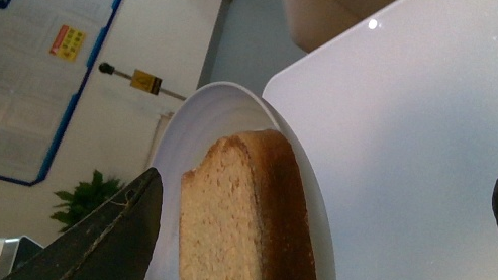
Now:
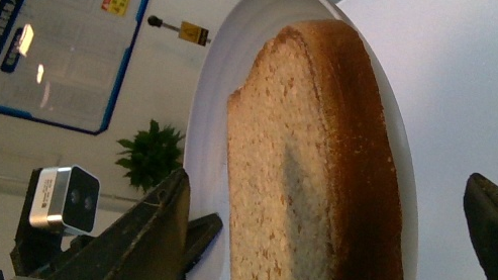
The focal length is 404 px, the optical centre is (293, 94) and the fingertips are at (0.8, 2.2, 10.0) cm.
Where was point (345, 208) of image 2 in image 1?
out of view
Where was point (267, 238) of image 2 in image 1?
out of view
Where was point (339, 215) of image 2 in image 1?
out of view
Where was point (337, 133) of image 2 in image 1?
[270, 234]
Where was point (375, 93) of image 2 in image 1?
[301, 199]
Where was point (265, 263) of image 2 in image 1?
out of view
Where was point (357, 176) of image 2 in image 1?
[284, 269]
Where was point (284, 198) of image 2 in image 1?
[228, 279]
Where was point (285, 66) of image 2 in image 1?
[233, 167]
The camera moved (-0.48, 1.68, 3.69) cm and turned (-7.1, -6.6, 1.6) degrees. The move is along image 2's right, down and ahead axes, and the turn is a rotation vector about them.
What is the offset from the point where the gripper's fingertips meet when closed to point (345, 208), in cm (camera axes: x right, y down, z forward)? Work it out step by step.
In image 1: out of view, so can't triangulate
Estimated depth ≈ 9.9 cm
Right of the camera = (x - centre x) · depth / focal length = (345 - 293) · 9.9 / 404 = 1.3 cm
Down from the camera = (y - centre y) · depth / focal length = (208 - 94) · 9.9 / 404 = 2.8 cm
From the fingertips = (right, down, depth) - fingertips = (1.3, 2.8, 9.9) - (0.8, 2.2, 10.0) = (0.5, 0.6, -0.1) cm
Would closing now pinch that exact spot? yes
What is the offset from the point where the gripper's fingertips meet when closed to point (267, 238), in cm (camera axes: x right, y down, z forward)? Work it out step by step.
In image 1: out of view, so can't triangulate
Estimated depth ≈ 15.4 cm
Right of the camera = (x - centre x) · depth / focal length = (267 - 293) · 15.4 / 404 = -1.0 cm
Down from the camera = (y - centre y) · depth / focal length = (238 - 94) · 15.4 / 404 = 5.5 cm
From the fingertips = (right, down, depth) - fingertips = (-1.0, 5.5, 15.4) - (0.8, 2.2, 10.0) = (-1.8, 3.3, 5.4) cm
Would closing now pinch that exact spot? no
